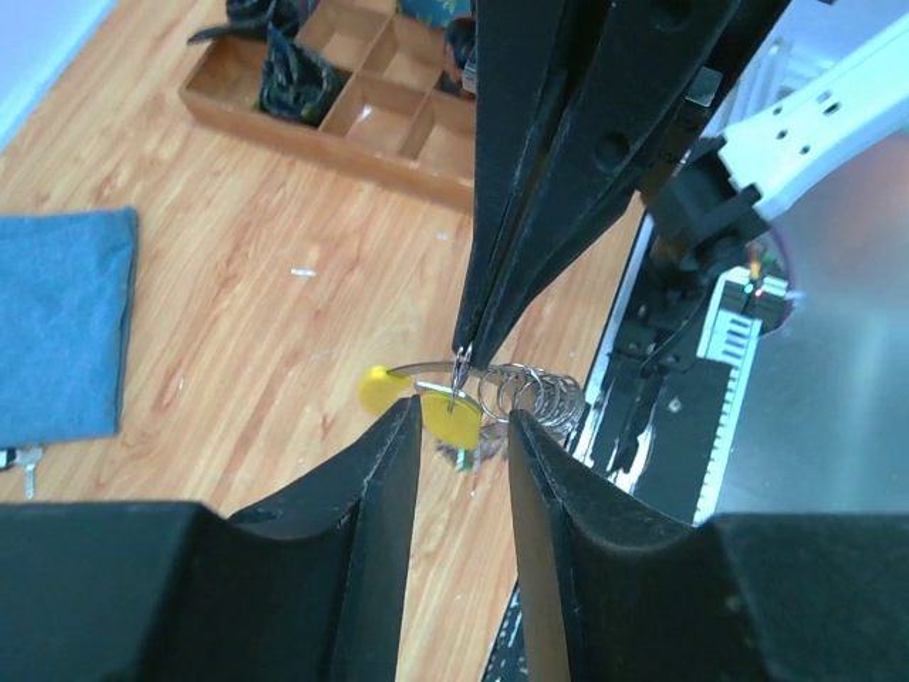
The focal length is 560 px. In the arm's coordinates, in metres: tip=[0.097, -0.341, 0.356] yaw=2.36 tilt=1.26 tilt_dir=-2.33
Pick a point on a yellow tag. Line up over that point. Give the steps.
Yellow tag: pixel (456, 426)
Spot straight below the gripper: (493, 521)
Error right in the image ≈ -0.006 m
Error up in the image ≈ 0.009 m
Image right, in the arm's axes = (cos(yaw), sin(yaw)) = (cos(2.36), sin(2.36)) = (-0.710, 0.704)
Image up, in the arm's axes = (-sin(yaw), cos(yaw)) = (-0.704, -0.710)
Move = error right × image right + error up × image up = -0.006 × (-0.710, 0.704) + 0.009 × (-0.704, -0.710) = (-0.002, -0.011) m
Target = tip + move = (0.097, -0.341) + (-0.002, -0.011) = (0.095, -0.352) m
Length of the move = √((-0.002)² + (-0.011)²) = 0.011 m
Already lined up (within 0.02 m)? 0.011 < 0.02, so yes
